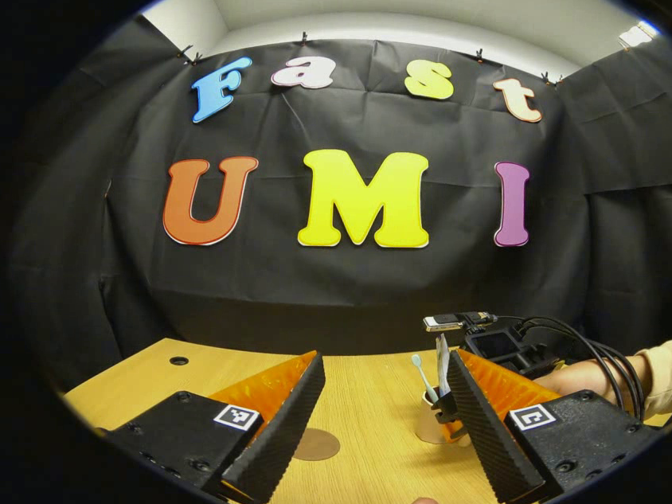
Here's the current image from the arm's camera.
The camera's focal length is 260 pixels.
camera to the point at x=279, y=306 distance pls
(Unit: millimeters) 610 mm
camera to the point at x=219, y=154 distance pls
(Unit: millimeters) 626 mm
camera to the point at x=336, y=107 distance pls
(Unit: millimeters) 633 mm
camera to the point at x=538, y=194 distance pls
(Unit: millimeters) 596 mm
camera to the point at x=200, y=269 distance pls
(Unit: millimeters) 604 mm
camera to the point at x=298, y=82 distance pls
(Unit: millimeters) 639 mm
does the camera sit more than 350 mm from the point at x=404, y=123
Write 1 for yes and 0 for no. 1
